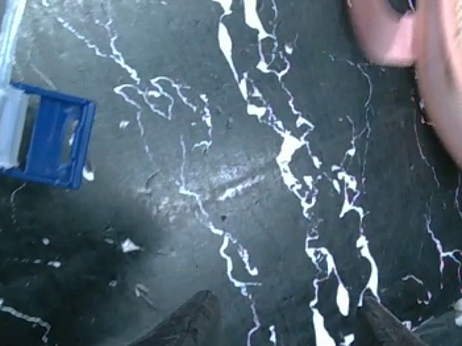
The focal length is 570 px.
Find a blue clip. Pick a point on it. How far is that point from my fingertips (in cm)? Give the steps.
Where the fingertips would meet: at (284, 305), depth ~ 14.9 cm
Blue clip: at (65, 112), depth ~ 16.3 cm
Forward = object depth - fingertip depth = 16.3 - 14.9 = 1.4 cm
Right of the fingertips ~ -6.3 cm
Down from the fingertips ~ -5.4 cm
Distance = sqrt(forward**2 + right**2 + down**2) = sqrt(1.4**2 + (-6.3)**2 + (-5.4)**2) = 8.4 cm
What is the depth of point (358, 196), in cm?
25.2
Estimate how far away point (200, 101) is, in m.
0.209
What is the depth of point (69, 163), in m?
0.163
